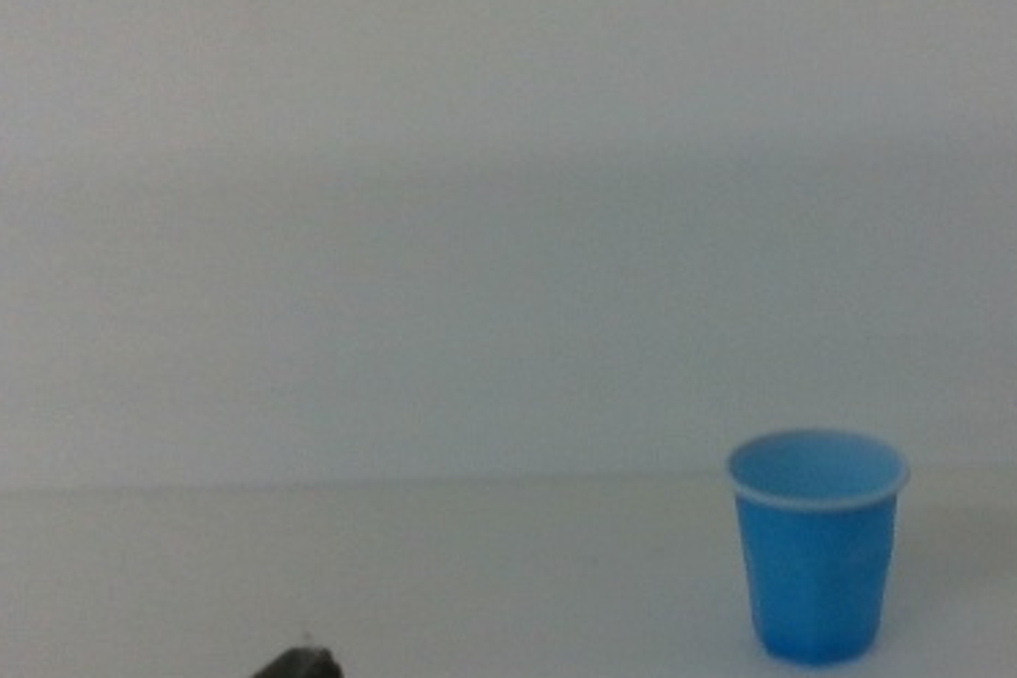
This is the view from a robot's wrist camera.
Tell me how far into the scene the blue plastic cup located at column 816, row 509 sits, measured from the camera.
around 17.4 inches
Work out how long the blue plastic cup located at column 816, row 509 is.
around 3.7 inches
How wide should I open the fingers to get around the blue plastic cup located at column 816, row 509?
around 2.2 inches
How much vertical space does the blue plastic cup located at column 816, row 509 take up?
around 3.2 inches
